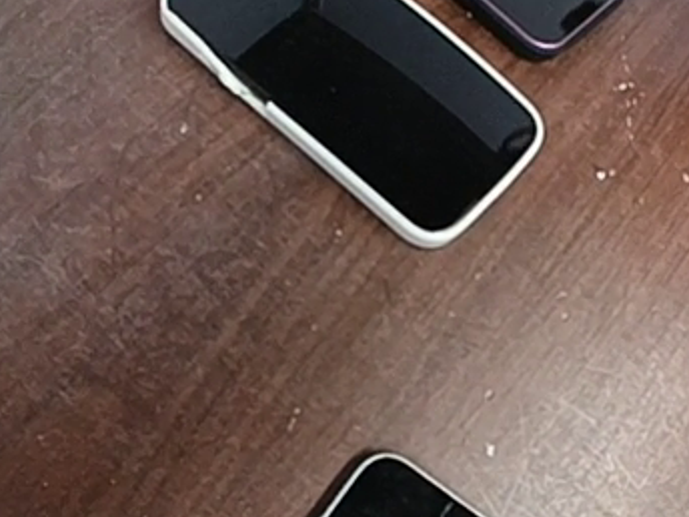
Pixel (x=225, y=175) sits 0.243 metres from the camera.
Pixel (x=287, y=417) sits 0.221 metres from the camera.
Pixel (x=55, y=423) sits 0.212 metres from the camera.
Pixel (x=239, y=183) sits 0.243 metres from the camera.
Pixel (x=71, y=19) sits 0.256 metres from the camera.
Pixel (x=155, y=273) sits 0.230 metres from the camera.
